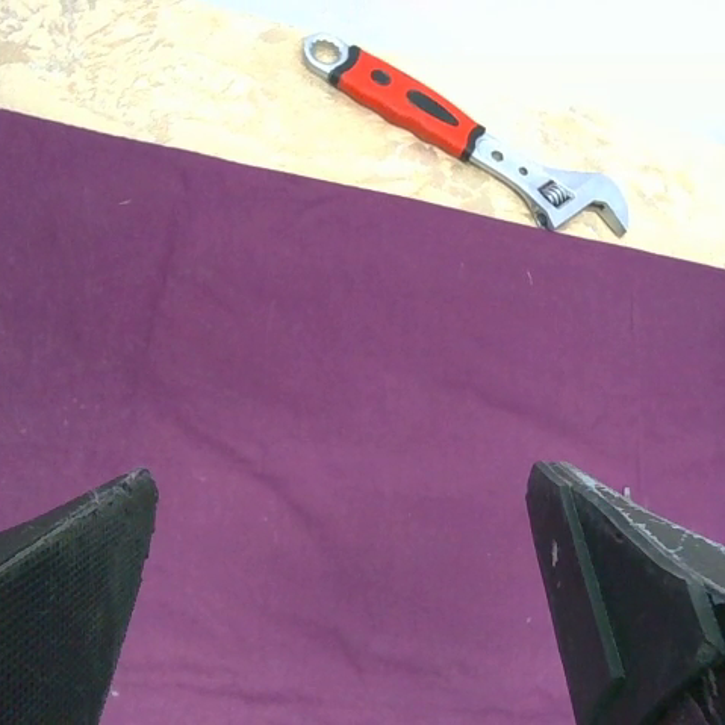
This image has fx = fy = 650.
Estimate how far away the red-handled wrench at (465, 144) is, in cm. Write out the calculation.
True size ~ 24.9 cm
Edge pixels: (306, 61), (625, 228)
Size in the image = sqrt((625 - 306)**2 + (228 - 61)**2) = 360 px
Distance from the camera = focal length * true size / size in the image = 650 * 24.9 / 360 = 45.0 cm
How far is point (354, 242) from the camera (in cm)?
40.8
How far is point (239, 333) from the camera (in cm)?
37.4
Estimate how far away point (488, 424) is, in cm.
39.5
